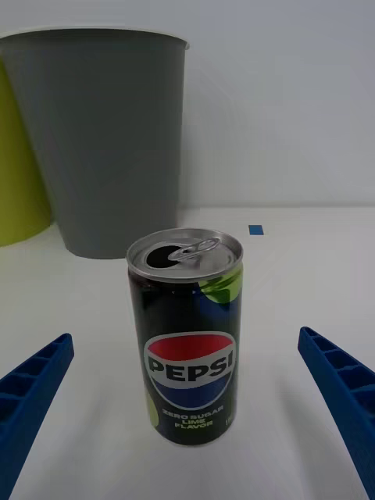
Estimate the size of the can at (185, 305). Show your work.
Real span ≈ 11.1 cm
Edge pixels: (185, 228), (185, 444)
Span in the image = 444 − 228 = 216 px
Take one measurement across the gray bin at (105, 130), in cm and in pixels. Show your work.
Real span ≈ 22.5 cm
Edge pixels: (93, 29), (93, 257)
Span in the image = 257 − 29 = 228 px
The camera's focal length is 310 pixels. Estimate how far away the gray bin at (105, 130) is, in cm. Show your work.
Distance = focal length × real span ÷ span in the image = 310 × 22.5 ÷ 228 = 30.6 cm
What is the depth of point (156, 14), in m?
0.415
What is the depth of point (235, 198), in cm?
52.3
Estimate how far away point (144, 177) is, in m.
0.335
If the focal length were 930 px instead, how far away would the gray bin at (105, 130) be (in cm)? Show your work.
Distance = focal length × real span ÷ span in the image = 930 × 22.5 ÷ 228 = 91.8 cm
